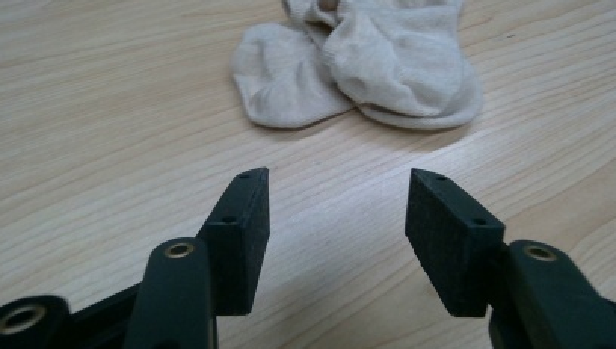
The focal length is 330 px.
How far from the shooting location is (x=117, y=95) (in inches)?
7.34

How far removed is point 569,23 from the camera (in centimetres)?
21.8

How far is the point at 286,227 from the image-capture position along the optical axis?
0.145 meters

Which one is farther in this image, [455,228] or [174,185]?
[174,185]

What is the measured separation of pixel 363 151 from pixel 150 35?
162 mm

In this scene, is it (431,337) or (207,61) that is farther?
(207,61)

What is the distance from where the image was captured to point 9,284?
0.132m

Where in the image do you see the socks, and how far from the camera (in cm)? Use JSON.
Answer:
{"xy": [366, 62], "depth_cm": 16.0}

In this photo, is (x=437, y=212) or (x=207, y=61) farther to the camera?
(x=207, y=61)

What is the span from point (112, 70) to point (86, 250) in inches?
4.51

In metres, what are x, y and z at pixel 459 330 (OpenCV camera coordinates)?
(0.057, 0.058, 0.122)

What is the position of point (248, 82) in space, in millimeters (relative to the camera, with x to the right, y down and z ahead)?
(-35, -53, 190)

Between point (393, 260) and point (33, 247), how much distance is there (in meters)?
0.154

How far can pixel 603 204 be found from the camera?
14.8cm

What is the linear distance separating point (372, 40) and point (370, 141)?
0.052 metres

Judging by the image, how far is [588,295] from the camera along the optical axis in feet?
0.178

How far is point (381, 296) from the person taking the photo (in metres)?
0.129

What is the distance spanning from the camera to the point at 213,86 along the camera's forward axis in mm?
190
